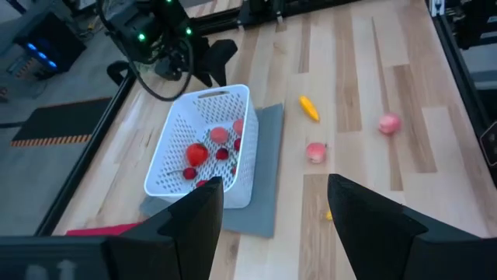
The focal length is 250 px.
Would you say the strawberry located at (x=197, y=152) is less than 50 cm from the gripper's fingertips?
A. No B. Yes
B
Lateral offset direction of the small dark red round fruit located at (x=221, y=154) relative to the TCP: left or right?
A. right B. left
B
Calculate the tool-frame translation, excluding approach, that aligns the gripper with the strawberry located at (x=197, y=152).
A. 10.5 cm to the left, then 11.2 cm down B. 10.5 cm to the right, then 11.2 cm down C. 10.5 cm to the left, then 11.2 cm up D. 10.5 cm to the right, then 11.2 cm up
A
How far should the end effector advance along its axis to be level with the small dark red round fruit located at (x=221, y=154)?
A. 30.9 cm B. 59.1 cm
A
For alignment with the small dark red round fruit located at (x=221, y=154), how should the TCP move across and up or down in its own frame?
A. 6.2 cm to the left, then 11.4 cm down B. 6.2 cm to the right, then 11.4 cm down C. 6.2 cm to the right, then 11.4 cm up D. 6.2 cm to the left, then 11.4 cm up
A
